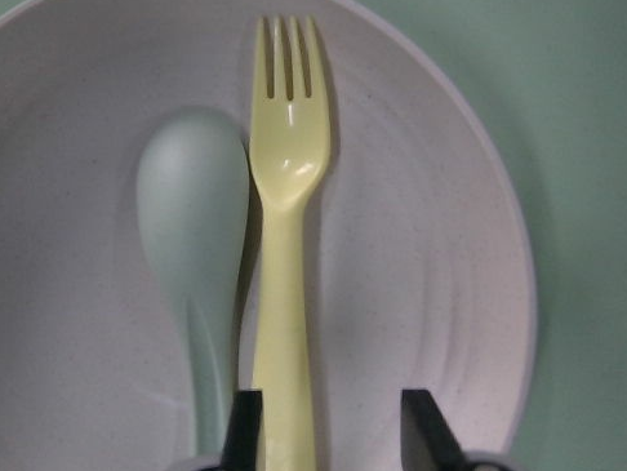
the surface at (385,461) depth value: 189 millimeters
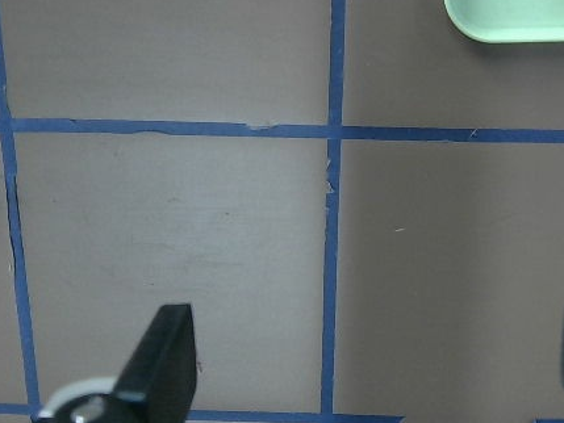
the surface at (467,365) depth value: 481 millimeters
